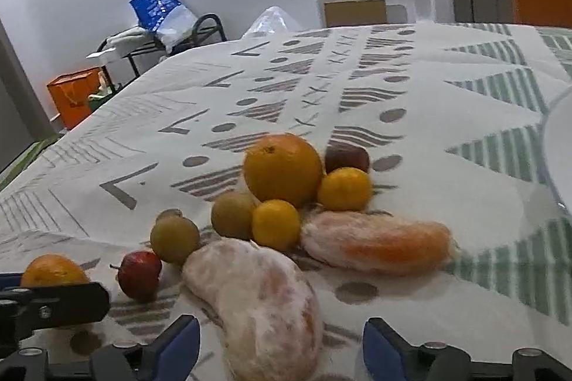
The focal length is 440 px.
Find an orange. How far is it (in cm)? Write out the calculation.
Position in the image: (282, 168)
Opposite edges: (244, 162), (322, 175)
Span in the image = √((322 - 244)² + (175 - 162)²) = 79 px
Physical span ≈ 4.3 cm
Depth = focal length × physical span / span in the image = 440 × 4.3 / 79 = 23.9 cm
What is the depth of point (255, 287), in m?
0.183
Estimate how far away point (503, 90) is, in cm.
27.6
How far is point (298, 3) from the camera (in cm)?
163.6
